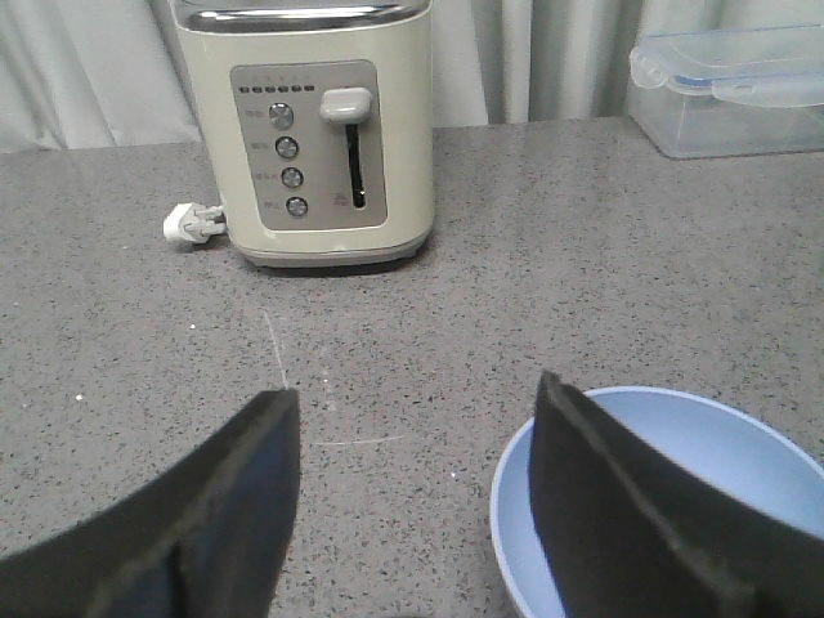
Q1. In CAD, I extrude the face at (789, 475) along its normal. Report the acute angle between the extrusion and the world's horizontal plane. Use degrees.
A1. approximately 16°

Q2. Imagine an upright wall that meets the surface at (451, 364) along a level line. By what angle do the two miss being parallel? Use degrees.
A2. approximately 90°

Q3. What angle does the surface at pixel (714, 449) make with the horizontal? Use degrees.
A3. approximately 70°

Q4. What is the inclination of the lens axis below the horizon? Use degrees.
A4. approximately 40°

